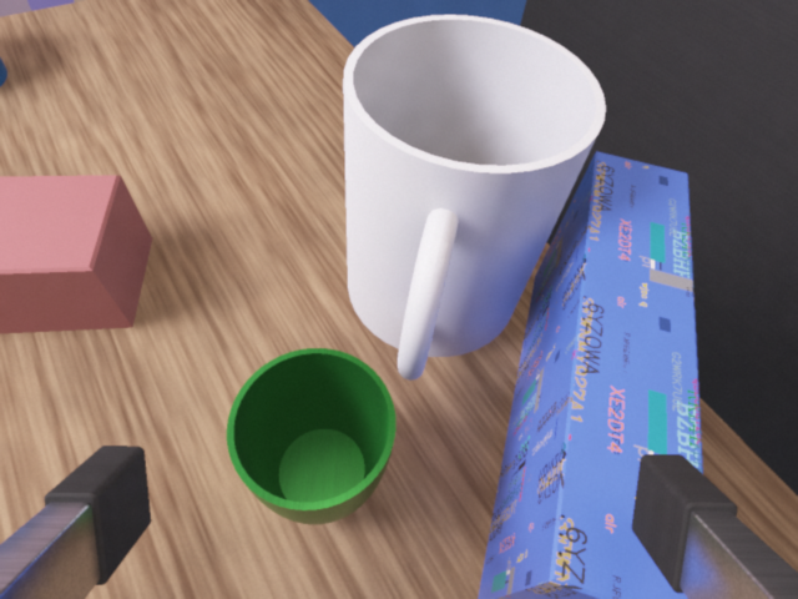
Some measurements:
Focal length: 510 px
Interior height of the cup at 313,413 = 2.1in
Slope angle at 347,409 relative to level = 80°
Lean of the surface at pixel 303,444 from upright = 89°
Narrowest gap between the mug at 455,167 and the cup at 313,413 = 0.4in
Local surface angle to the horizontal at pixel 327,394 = 82°
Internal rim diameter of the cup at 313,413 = 1.8in
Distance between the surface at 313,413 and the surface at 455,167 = 4.4in
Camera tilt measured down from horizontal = 56°
